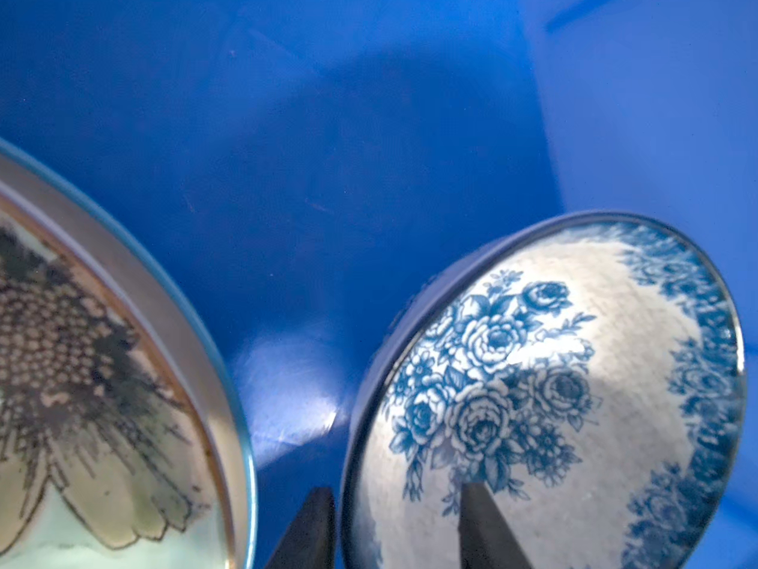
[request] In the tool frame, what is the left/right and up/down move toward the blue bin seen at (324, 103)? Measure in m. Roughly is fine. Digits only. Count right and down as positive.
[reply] [-0.02, -0.08]
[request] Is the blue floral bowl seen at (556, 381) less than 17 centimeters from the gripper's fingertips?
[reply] Yes
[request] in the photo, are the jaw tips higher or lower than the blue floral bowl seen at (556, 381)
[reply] Lower
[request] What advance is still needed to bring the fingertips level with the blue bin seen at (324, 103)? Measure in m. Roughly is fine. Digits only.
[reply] 0.07
